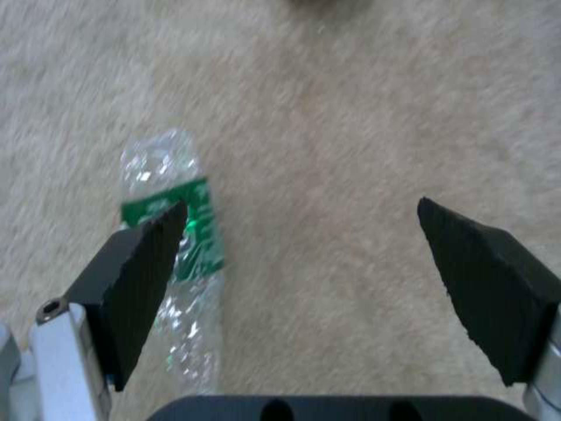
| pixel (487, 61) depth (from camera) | 26 cm |
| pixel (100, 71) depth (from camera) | 26 cm |
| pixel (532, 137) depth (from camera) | 25 cm |
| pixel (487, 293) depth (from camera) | 8 cm |
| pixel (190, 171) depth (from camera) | 23 cm |
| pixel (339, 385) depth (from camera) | 21 cm |
